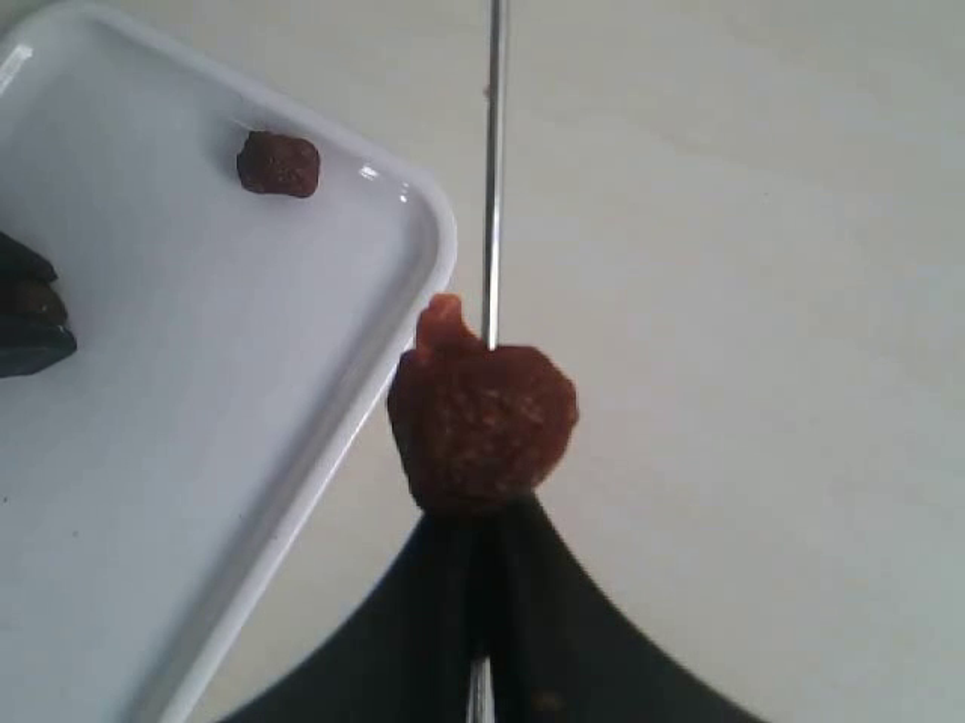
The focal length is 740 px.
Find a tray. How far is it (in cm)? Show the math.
Pixel: (243, 323)
Edges: (227, 70), (227, 648)
Size in pixels = 648 − 70 = 578 px
Actual size ≈ 19.0 cm
Distance = focal length × actual size / size in pixels = 740 × 19.0 / 578 = 24.3 cm
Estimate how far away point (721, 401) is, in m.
0.225
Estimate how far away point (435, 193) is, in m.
0.244
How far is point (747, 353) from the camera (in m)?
0.227
